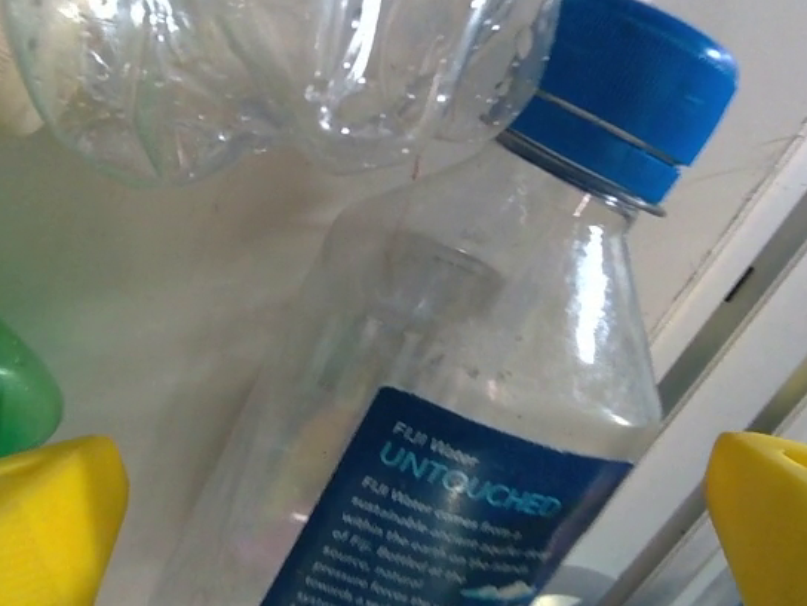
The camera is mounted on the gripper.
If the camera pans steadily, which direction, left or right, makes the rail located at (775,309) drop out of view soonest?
left
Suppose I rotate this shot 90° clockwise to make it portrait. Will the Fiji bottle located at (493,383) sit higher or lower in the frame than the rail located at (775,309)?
higher
